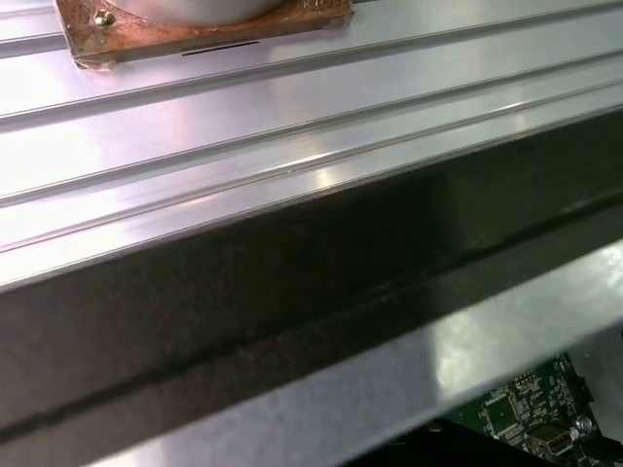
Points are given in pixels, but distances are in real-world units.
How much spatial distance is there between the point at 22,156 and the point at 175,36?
0.10 meters

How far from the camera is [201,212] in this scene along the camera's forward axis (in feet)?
0.65

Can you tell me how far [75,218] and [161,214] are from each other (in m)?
0.04

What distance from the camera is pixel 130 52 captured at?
0.20 metres

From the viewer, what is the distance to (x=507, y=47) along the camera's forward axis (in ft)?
0.85

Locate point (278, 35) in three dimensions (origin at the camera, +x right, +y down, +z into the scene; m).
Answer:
(-0.018, -0.119, 0.225)

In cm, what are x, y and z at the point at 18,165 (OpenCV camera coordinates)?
(-13.9, -3.4, 18.3)

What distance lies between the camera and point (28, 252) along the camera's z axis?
17.5cm

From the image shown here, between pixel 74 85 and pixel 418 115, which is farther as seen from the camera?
pixel 418 115

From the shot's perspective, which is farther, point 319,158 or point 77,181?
point 319,158

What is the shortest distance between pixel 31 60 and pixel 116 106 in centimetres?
4.6

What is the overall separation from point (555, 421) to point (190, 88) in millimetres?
258

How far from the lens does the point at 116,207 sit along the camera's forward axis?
0.19 m

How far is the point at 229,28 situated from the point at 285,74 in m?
0.04

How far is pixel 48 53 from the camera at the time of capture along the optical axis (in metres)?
0.20

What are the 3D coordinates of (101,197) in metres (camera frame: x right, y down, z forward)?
(-0.102, -0.020, 0.188)

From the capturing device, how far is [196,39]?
207 mm

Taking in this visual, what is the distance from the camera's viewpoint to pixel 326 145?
219 millimetres

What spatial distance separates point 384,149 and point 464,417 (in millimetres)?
147

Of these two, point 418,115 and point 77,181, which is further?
point 418,115

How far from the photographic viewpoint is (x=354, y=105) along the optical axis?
8.96 inches
